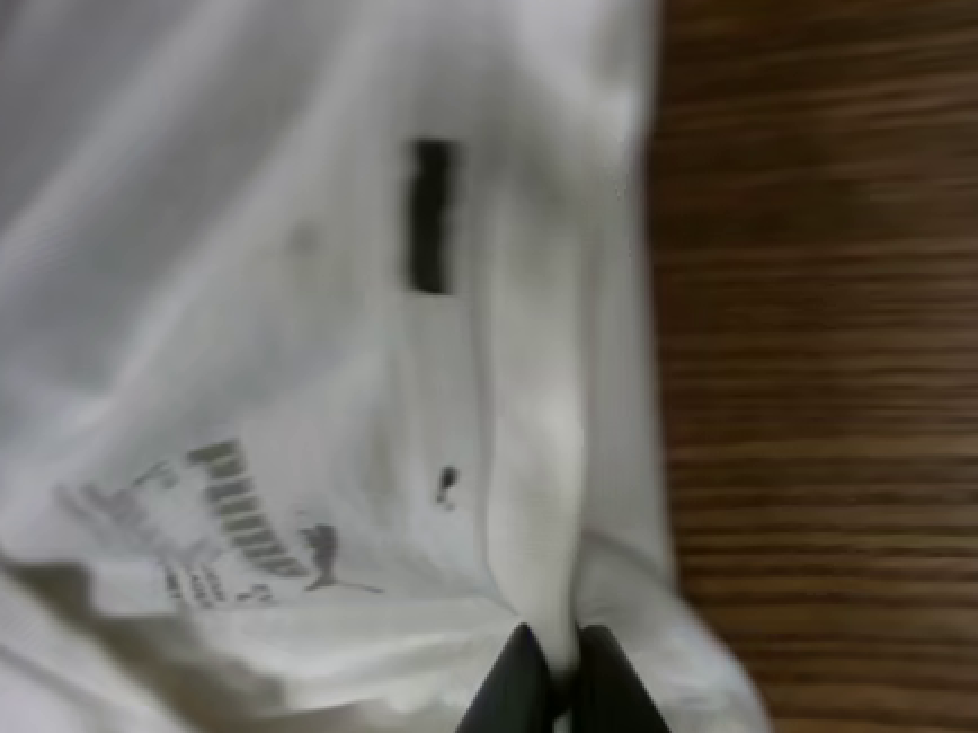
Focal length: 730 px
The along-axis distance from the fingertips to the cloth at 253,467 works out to 41 mm.
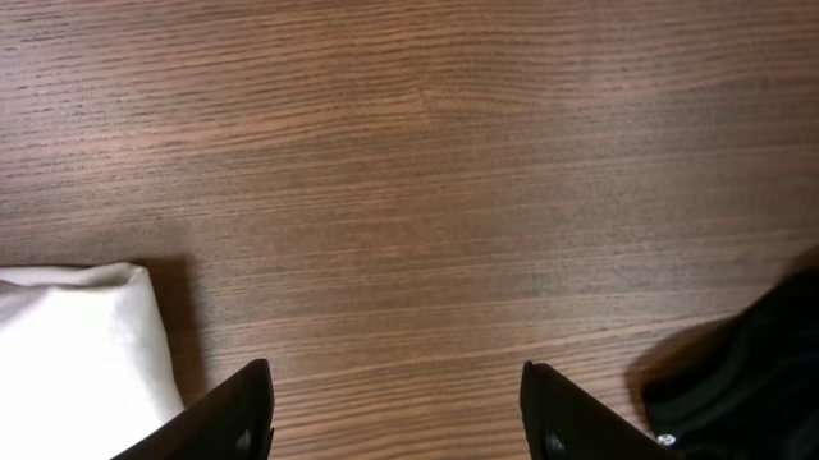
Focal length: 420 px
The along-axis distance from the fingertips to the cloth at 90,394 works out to 69 mm.
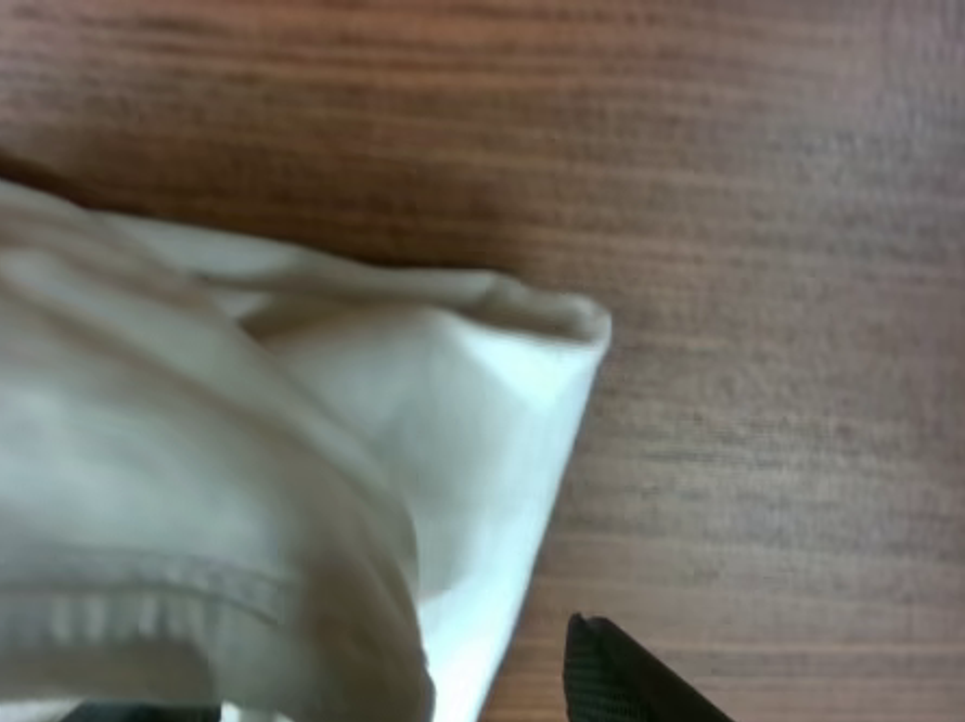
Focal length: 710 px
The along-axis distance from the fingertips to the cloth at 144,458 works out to 28 mm.
